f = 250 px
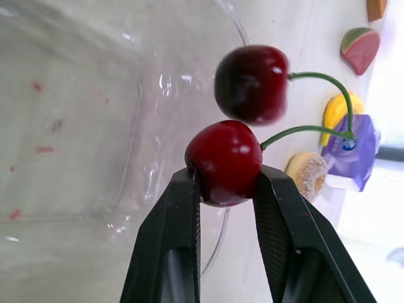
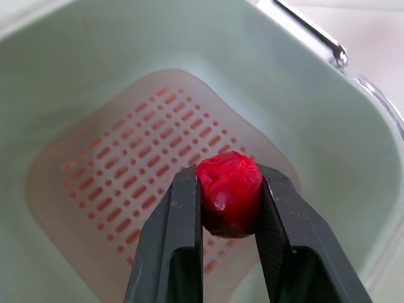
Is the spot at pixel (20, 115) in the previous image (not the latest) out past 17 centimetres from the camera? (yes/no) no
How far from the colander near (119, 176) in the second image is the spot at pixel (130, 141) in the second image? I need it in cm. approx 2.2 centimetres
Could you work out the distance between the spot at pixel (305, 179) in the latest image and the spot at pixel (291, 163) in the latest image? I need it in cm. Looks like 1.2 centimetres.
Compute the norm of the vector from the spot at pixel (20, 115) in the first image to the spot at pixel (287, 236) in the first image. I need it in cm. Somewhere around 13.2 centimetres.
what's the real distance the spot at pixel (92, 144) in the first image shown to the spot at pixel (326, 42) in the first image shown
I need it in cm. Close to 39.4 centimetres.
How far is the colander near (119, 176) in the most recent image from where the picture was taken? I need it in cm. Around 14.6 centimetres.
